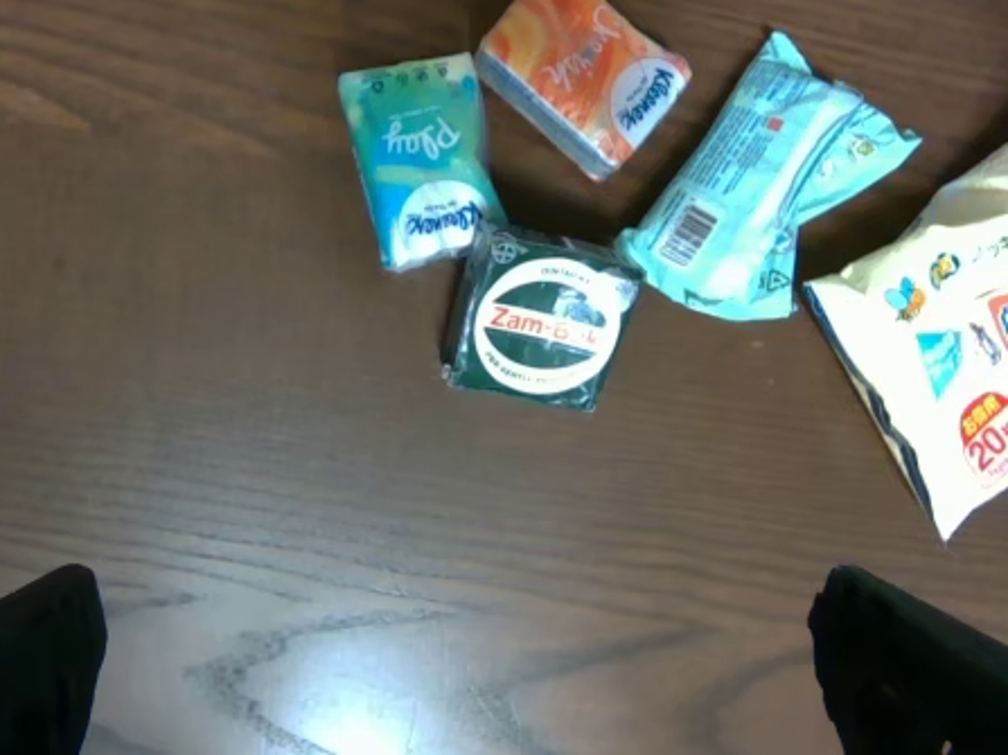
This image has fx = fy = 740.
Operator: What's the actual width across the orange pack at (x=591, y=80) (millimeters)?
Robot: 72
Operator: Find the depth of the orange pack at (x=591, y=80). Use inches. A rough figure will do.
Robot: 11
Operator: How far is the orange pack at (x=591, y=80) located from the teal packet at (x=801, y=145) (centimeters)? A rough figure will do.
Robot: 9
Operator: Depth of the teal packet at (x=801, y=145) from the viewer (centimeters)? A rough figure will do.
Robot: 29
